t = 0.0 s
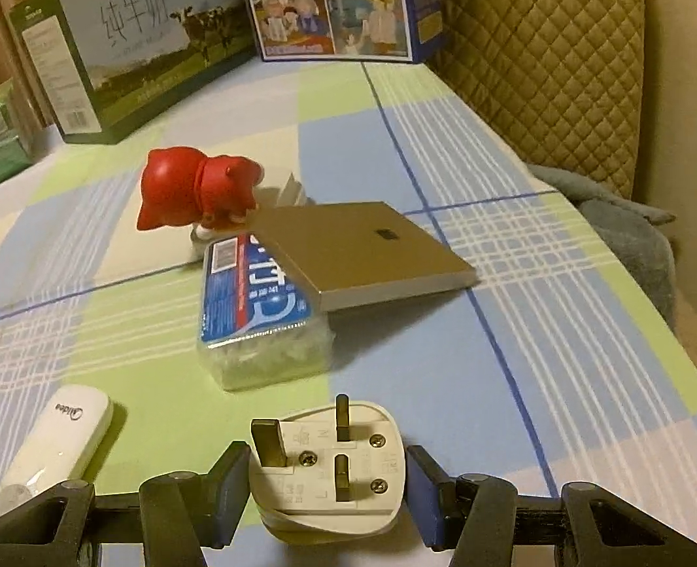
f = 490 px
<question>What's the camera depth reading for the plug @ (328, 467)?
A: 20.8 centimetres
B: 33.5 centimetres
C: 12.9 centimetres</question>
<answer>C</answer>
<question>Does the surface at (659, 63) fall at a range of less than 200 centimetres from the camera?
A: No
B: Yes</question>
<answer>B</answer>
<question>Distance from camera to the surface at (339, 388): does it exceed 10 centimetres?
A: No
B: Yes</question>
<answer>B</answer>
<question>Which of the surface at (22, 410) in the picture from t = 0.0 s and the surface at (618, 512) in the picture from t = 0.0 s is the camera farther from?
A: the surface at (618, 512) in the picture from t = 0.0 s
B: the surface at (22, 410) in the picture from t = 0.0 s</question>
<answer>B</answer>
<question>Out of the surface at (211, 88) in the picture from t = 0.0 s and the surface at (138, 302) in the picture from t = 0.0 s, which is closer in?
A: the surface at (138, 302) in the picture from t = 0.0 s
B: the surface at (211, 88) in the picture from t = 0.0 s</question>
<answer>A</answer>
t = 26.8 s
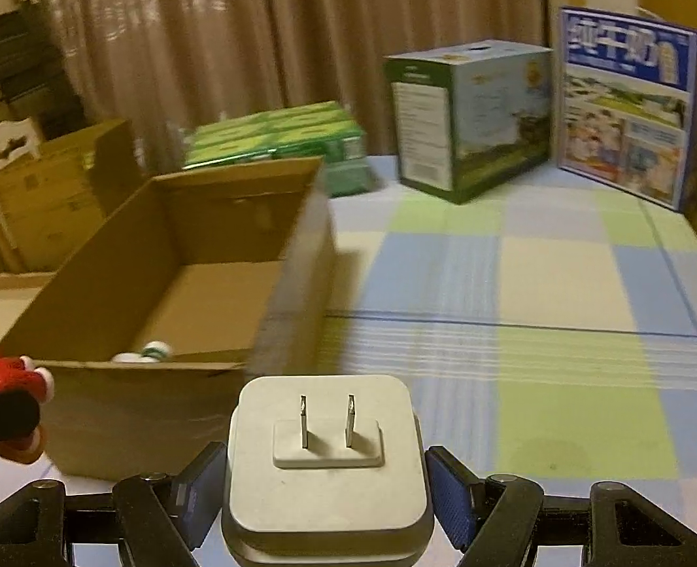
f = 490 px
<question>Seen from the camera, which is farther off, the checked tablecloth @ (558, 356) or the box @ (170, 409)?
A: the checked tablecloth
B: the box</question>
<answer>A</answer>
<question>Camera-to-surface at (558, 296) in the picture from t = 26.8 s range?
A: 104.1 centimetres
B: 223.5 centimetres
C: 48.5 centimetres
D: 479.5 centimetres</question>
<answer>C</answer>
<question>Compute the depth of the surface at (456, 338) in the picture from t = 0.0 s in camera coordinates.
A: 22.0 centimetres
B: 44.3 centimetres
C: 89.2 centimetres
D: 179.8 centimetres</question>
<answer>A</answer>
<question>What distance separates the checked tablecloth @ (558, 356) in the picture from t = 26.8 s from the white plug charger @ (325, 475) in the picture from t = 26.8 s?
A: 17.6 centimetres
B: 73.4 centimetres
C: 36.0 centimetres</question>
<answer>C</answer>
